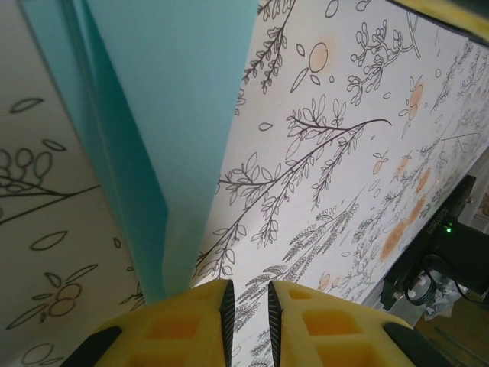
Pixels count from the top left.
I need to know whether the sheet at <176, 115> is less than 3 cm from the hand's fingertips. (yes/no)
No
